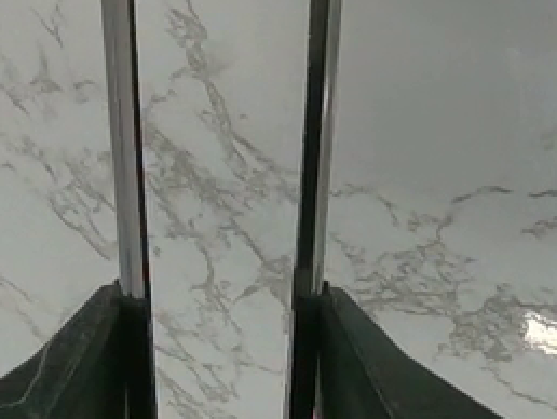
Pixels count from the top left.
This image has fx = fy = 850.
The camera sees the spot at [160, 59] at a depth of 10 in.
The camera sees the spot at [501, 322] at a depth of 10 in.
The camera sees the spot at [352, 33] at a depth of 9 in.
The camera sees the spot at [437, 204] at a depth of 10 in.
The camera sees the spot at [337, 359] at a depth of 5 in.
